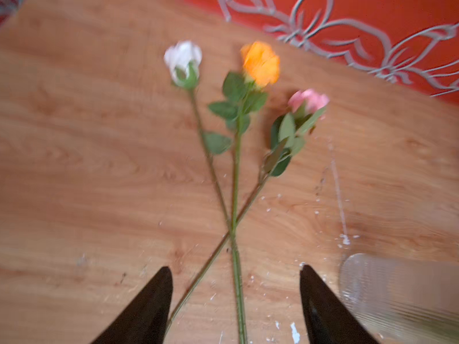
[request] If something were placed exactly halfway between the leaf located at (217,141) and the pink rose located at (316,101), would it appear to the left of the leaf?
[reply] no
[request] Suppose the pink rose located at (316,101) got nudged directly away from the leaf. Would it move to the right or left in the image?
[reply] right
